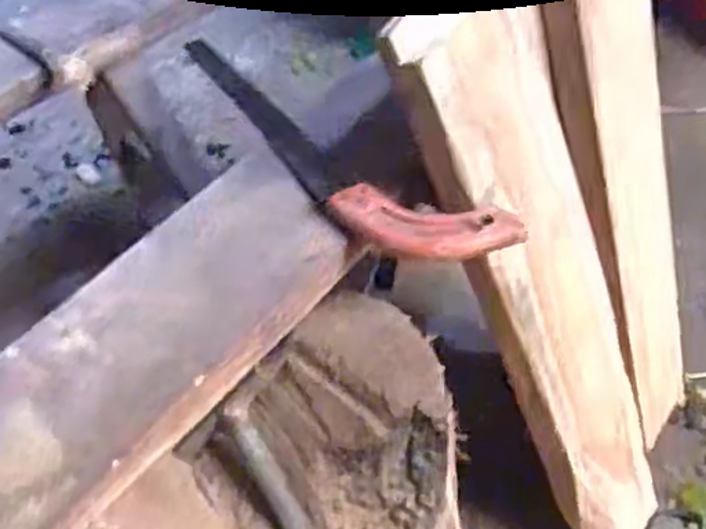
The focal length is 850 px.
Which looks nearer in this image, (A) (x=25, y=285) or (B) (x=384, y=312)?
(B) (x=384, y=312)

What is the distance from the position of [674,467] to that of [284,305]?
0.63m

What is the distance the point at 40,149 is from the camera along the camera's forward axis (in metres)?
1.59

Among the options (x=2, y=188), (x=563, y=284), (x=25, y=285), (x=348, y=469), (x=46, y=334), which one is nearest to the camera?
(x=46, y=334)

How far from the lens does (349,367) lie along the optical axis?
2.246ft

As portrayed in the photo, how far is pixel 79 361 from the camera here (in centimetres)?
60.5

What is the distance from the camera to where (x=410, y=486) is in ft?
2.19

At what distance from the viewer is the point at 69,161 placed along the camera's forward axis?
1561 mm

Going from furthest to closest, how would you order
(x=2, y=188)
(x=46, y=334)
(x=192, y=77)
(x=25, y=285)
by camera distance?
(x=2, y=188)
(x=25, y=285)
(x=192, y=77)
(x=46, y=334)

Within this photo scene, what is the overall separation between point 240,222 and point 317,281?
0.09m

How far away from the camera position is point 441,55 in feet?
2.00

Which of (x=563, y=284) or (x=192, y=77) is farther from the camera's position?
(x=192, y=77)

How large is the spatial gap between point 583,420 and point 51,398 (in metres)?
0.51

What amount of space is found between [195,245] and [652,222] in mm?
520

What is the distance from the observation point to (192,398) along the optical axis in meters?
0.57

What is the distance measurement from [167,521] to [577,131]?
0.49m

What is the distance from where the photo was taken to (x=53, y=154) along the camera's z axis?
1576mm

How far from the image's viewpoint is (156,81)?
3.316 feet

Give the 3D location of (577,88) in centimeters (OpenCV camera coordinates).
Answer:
(20.3, -16.0, 77.0)

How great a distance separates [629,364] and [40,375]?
1.987 feet

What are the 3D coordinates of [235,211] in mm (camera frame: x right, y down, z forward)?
(-98, -44, 709)

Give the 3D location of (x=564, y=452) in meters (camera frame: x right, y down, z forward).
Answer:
(0.204, 0.181, 0.818)
